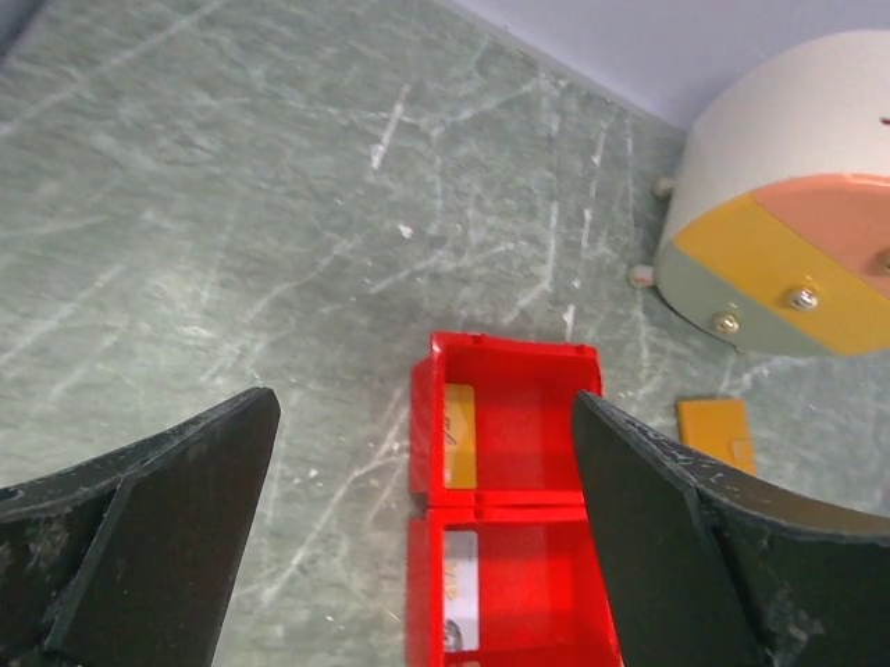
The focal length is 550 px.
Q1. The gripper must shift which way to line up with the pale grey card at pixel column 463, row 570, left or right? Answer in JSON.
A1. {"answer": "right"}

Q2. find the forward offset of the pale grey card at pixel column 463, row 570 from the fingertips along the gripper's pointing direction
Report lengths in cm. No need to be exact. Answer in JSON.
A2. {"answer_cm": 5}

